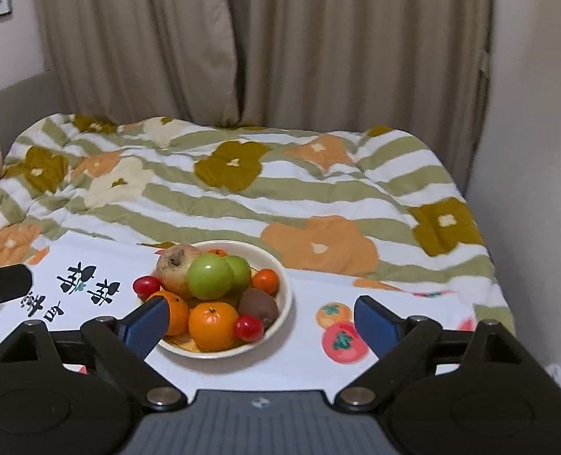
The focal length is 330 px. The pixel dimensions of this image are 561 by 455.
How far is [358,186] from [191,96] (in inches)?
33.78

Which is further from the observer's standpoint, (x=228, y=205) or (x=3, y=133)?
(x=3, y=133)

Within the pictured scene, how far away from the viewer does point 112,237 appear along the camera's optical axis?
2.763 ft

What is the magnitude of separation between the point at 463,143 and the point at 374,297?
1135mm

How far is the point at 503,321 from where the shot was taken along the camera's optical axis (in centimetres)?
54.1

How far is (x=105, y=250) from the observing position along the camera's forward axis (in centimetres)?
51.8

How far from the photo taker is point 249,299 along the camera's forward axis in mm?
387

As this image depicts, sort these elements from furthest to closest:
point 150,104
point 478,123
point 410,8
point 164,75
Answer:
point 150,104 > point 164,75 > point 478,123 > point 410,8

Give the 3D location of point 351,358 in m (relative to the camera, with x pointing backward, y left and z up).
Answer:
(-0.369, -0.087, -0.157)

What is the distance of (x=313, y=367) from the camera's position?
0.360 meters

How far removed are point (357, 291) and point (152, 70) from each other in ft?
4.463

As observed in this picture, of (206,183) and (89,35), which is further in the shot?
(89,35)

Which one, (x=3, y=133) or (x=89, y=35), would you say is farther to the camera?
(x=89, y=35)

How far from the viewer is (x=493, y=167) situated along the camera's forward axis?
1.073 meters

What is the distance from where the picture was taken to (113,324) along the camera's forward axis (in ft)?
0.303

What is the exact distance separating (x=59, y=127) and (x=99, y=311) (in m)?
1.252

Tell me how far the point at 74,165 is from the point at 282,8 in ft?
3.464

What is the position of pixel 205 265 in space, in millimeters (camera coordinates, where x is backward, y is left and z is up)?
(-370, 85, -43)

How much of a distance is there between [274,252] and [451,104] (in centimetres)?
105.5

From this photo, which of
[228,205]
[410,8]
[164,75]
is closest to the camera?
[228,205]

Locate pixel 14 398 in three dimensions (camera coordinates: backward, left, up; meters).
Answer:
(-0.042, 0.051, -0.034)

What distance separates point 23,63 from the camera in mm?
1184

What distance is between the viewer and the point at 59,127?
1.223 meters
